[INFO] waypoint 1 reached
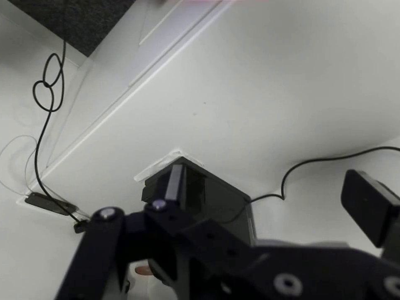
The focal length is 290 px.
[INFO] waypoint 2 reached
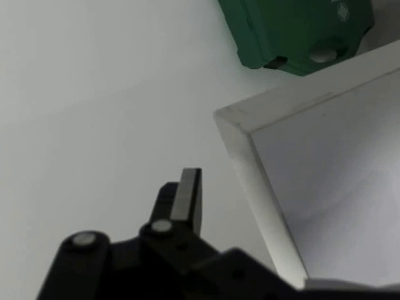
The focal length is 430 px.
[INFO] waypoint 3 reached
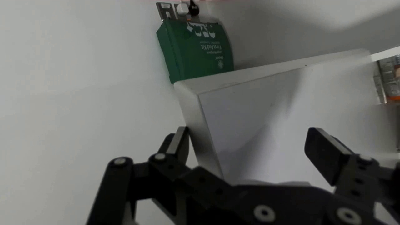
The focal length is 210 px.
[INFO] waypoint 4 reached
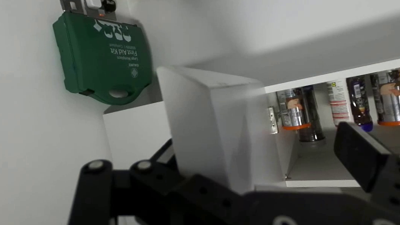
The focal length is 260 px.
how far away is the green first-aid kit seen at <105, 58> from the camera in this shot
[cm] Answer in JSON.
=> {"estimate_cm": 89.9}
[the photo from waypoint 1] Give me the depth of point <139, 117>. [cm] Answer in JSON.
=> {"estimate_cm": 67.3}
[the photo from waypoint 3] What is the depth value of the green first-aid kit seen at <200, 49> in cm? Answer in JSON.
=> {"estimate_cm": 90.0}
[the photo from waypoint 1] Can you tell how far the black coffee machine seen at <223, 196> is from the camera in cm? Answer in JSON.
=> {"estimate_cm": 84.5}
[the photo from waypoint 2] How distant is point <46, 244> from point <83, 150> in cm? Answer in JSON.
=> {"estimate_cm": 15.7}
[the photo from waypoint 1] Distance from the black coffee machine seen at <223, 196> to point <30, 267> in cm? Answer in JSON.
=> {"estimate_cm": 64.6}
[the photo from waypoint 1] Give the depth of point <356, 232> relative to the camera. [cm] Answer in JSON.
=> {"estimate_cm": 71.3}
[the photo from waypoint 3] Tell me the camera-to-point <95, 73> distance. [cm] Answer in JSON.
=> {"estimate_cm": 71.0}
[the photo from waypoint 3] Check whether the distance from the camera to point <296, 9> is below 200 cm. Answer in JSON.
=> {"estimate": true}
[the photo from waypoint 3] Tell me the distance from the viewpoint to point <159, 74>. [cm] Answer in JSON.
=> {"estimate_cm": 86.8}
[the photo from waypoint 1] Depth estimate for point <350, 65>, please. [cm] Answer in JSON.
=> {"estimate_cm": 57.5}
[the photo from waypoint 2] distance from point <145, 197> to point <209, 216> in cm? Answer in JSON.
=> {"estimate_cm": 12.6}
